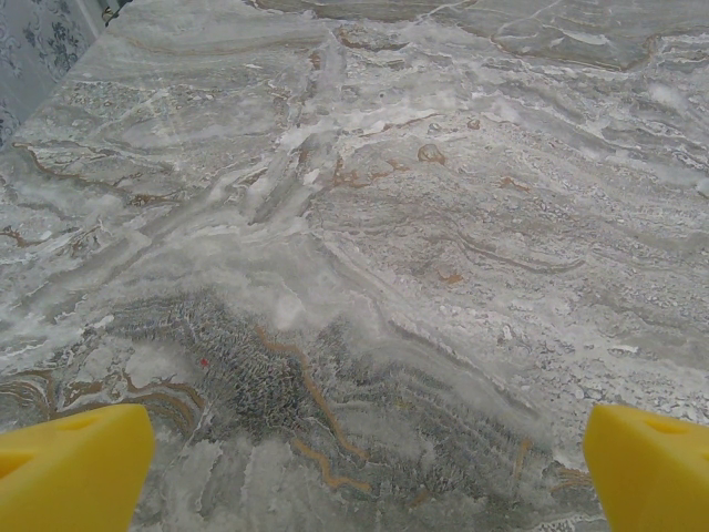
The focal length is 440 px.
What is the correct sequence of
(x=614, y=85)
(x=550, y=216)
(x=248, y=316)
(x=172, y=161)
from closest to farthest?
(x=248, y=316), (x=550, y=216), (x=172, y=161), (x=614, y=85)

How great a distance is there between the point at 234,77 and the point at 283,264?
154 millimetres

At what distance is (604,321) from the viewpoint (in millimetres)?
162

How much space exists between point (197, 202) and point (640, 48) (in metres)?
0.283

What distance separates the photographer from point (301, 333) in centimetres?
16.5

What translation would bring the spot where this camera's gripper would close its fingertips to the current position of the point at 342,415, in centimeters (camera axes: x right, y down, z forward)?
(-0.7, 1.5, 5.3)

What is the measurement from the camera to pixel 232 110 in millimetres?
250

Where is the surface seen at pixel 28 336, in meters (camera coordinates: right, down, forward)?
(-0.130, 0.027, 0.169)

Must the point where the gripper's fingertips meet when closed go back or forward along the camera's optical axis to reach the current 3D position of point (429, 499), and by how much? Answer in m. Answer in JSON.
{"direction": "forward", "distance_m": 0.037}

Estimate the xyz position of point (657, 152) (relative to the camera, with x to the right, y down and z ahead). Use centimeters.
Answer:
(14.8, -5.7, 21.4)

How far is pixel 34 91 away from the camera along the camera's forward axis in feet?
1.117

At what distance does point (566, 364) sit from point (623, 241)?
67mm

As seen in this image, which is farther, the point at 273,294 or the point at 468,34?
the point at 468,34

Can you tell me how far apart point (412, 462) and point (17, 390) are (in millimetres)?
143

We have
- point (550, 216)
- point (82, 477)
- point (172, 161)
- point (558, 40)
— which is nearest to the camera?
point (82, 477)

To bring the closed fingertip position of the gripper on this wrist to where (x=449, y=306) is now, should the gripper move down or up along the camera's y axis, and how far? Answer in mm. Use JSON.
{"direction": "up", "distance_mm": 20}

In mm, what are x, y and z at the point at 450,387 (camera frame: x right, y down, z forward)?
(31, 42, 150)

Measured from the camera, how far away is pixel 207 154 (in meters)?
0.228

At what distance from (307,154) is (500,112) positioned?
10.8cm

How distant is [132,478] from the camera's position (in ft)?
0.288

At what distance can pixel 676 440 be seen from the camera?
0.072m

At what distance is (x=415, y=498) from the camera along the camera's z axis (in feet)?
0.427

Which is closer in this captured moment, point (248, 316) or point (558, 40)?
point (248, 316)

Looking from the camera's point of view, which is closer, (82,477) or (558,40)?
(82,477)

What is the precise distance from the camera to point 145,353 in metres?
0.163

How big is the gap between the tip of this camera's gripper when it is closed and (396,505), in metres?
0.052
